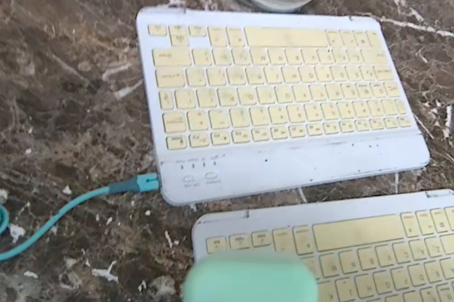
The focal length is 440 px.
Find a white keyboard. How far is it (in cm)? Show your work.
Location: (279, 106)
Edge pixels: (270, 15), (297, 186)
Apparent size = √((297 - 270)² + (186 - 15)²) = 173 px
Actual size ≈ 14.6 cm
Distance from the camera = focal length · actual size / apparent size = 440 · 14.6 / 173 = 37.1 cm
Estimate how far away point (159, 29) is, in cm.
34.6
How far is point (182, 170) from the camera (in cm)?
30.3
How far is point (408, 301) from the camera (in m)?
0.33
